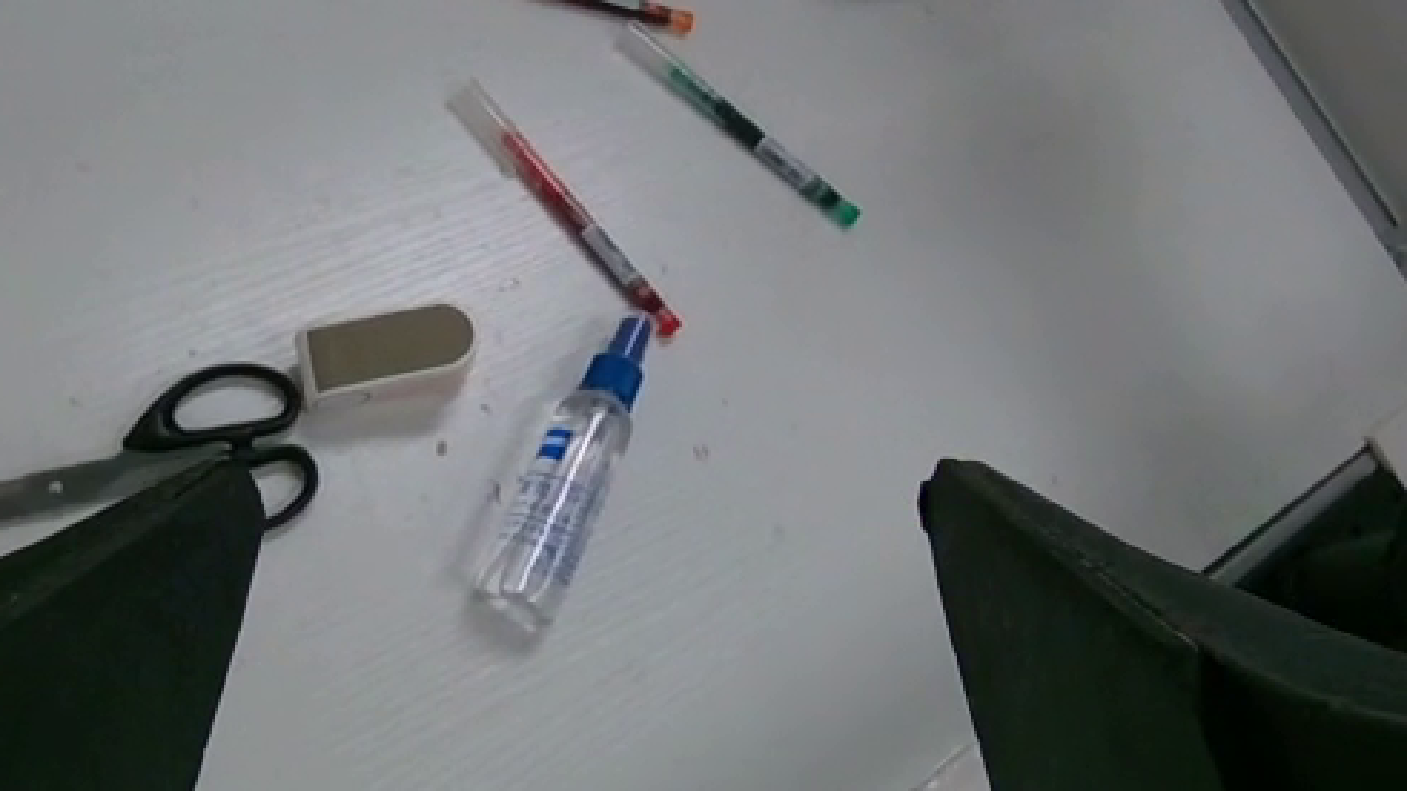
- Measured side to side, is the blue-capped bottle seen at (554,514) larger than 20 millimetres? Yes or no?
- Yes
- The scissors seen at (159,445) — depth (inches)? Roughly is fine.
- Approximately 16 inches
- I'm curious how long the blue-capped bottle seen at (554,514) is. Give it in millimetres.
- Approximately 129 millimetres
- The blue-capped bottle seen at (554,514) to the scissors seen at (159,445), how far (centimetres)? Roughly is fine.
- Approximately 14 centimetres
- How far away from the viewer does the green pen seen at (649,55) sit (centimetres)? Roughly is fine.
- Approximately 53 centimetres
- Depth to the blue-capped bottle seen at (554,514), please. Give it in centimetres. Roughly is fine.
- Approximately 41 centimetres
